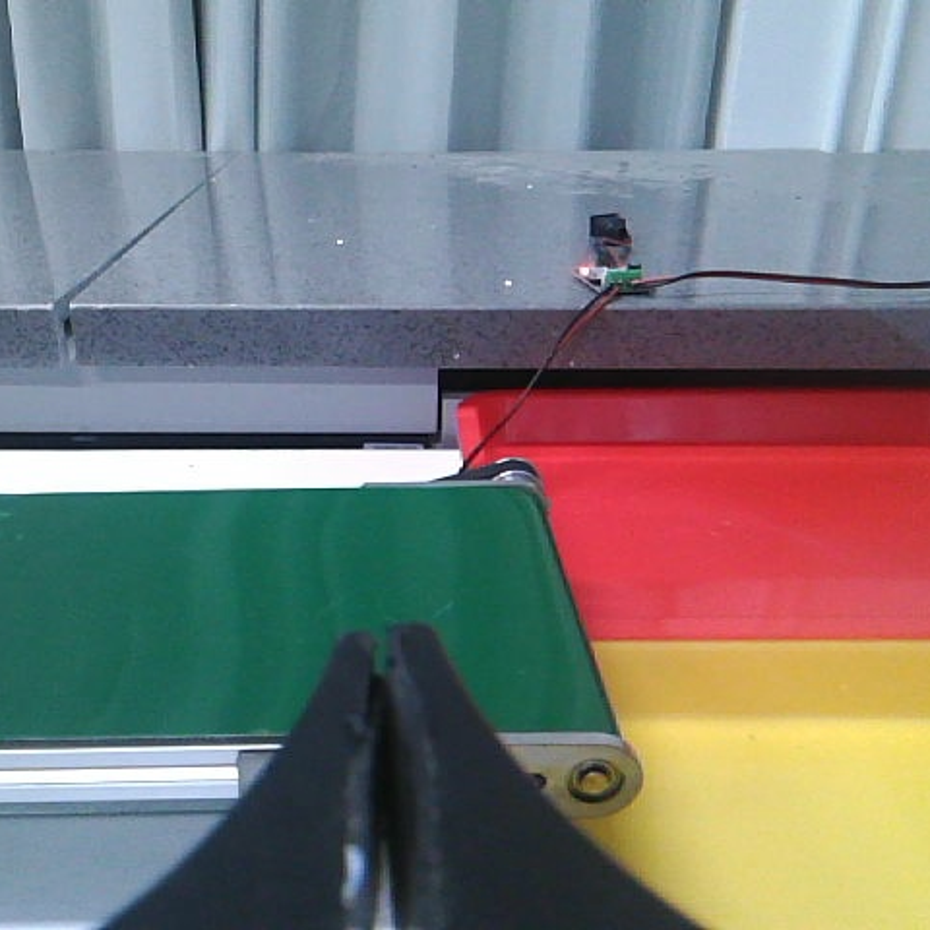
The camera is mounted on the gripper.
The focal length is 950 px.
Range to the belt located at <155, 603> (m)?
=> 0.333
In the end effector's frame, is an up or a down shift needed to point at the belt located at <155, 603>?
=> down
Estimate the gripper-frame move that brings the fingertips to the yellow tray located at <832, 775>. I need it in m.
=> right by 0.158, down by 0.161, forward by 0.184
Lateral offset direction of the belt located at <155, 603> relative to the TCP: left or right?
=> left
